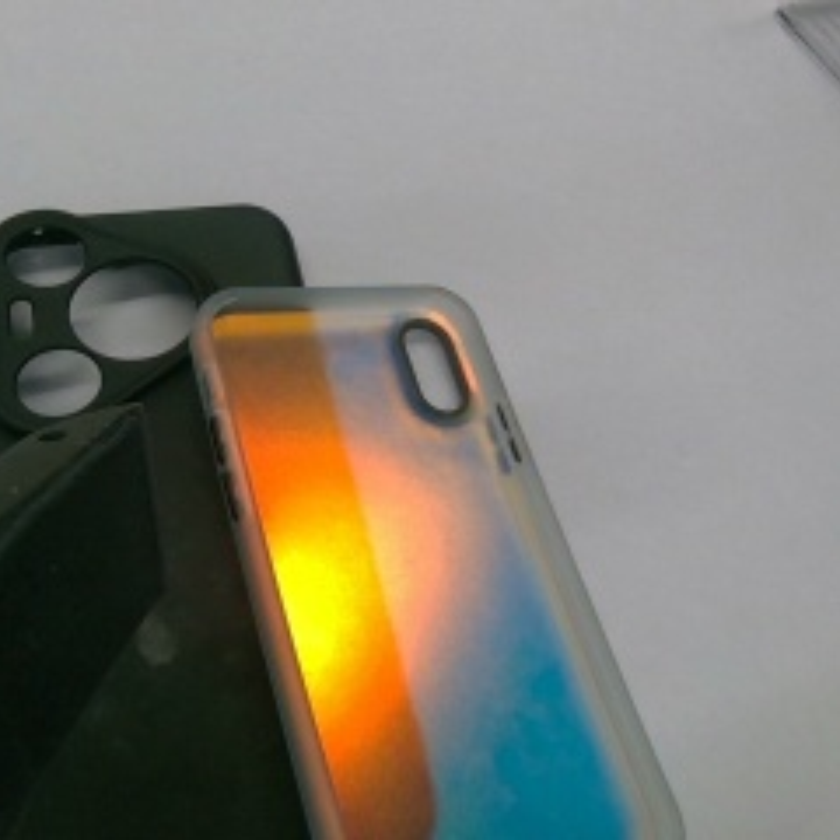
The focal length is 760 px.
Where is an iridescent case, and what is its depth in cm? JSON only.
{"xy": [460, 715], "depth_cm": 15.8}
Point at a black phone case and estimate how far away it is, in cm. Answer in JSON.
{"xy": [169, 768], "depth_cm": 14.1}
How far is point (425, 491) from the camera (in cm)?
18.1
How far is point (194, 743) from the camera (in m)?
0.144
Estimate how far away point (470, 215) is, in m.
0.236
